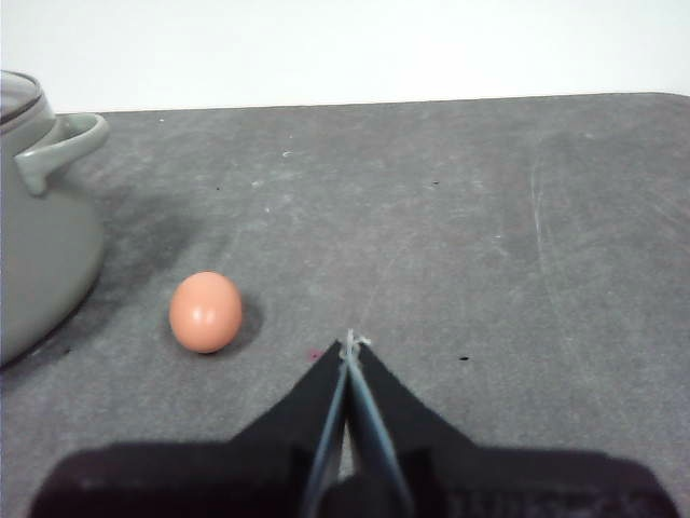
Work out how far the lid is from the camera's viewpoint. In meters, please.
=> 0.323
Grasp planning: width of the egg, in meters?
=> 0.042
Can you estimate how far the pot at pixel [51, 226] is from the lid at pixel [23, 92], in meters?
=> 0.106
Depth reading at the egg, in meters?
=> 0.281
